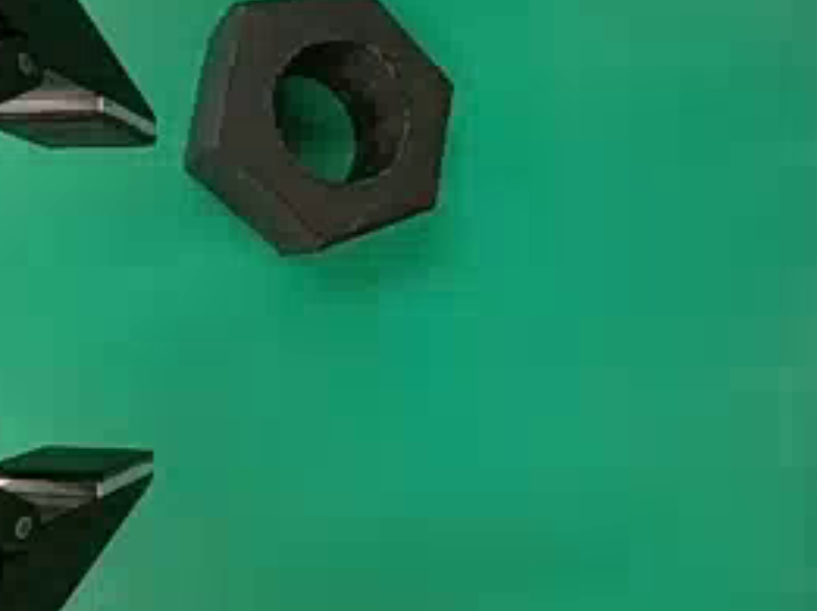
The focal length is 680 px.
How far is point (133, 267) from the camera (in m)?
0.251
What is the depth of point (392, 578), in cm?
30.6
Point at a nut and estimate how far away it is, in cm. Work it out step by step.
Position in the image: (323, 32)
Edges: (197, 100), (442, 136)
Span in pixels = √((442 - 197)² + (136 - 100)²) = 248 px
Actual span ≈ 8.8 cm
Distance from the camera = focal length × actual span / span in pixels = 680 × 8.8 / 248 = 24.1 cm
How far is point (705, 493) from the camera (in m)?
0.414
